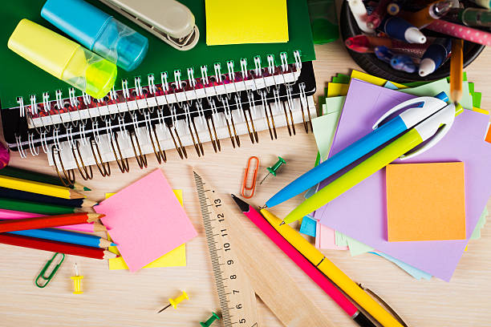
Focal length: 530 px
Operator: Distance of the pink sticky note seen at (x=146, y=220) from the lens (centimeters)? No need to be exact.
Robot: 36 cm.
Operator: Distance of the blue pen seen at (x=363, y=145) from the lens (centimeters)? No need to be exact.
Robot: 34 cm.
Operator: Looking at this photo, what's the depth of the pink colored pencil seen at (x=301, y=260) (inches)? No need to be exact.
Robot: 14 in.
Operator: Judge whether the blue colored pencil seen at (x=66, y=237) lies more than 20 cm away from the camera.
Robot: Yes.
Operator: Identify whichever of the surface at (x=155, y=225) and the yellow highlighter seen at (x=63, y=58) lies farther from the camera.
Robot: The surface at (x=155, y=225).
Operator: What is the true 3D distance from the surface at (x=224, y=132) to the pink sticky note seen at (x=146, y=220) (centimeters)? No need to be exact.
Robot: 8 cm.
